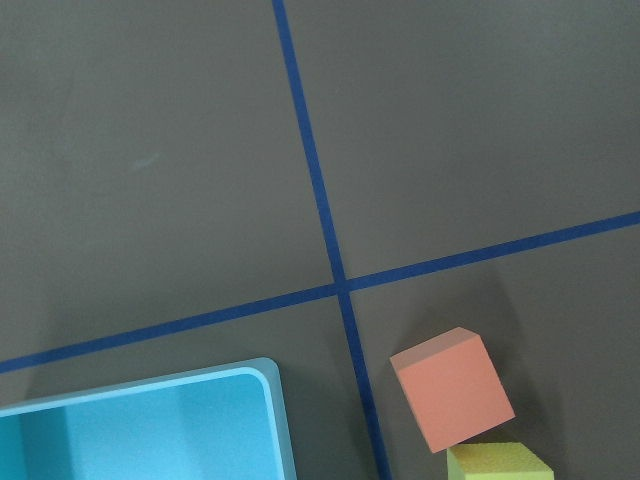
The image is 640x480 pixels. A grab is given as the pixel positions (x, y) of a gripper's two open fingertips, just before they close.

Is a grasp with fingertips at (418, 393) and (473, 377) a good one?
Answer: No

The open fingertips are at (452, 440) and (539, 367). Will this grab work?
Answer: No

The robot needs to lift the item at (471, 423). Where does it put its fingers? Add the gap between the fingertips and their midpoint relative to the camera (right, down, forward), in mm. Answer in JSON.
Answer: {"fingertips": [[394, 407], [498, 362]], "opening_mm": 88, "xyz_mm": [98, 111, 361]}

